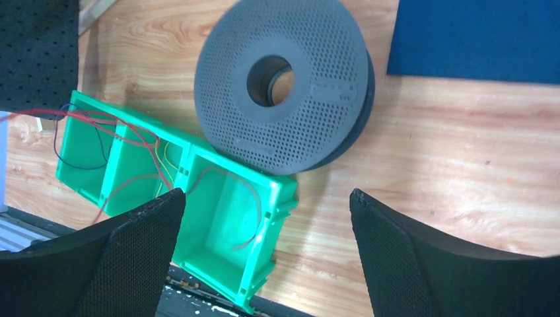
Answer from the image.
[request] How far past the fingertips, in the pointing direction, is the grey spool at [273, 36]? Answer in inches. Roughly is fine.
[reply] 8 in
